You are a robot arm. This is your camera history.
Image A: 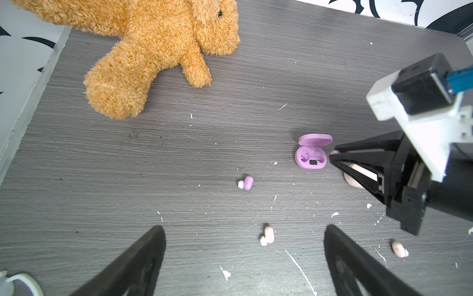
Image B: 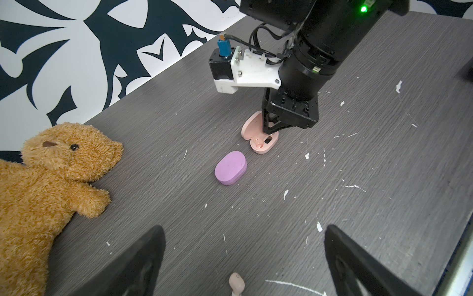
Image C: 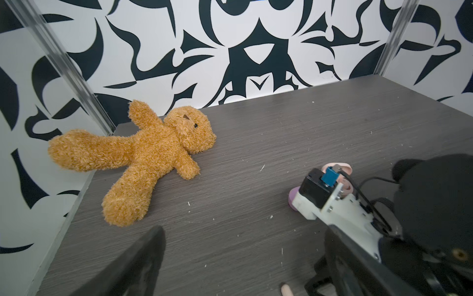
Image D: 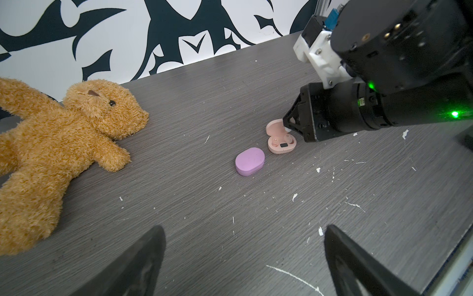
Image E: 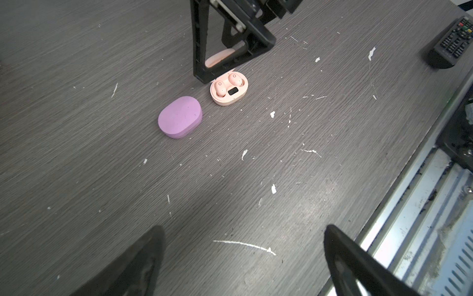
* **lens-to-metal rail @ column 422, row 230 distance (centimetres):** 23
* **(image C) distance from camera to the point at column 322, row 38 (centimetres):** 66
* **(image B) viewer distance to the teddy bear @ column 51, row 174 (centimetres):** 30
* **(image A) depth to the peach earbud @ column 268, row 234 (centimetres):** 26
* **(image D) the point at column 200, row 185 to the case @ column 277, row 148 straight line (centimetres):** 17
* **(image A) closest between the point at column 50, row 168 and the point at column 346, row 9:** point at column 50, row 168
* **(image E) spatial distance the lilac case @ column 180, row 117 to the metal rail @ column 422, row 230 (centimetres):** 36
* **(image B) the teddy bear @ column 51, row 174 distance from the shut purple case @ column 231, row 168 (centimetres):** 32
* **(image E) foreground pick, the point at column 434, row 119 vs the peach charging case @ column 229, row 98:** peach charging case @ column 229, row 98
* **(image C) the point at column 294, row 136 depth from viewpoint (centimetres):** 50
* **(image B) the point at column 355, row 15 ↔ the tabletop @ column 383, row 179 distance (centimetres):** 22
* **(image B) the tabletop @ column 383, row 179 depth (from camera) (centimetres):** 25
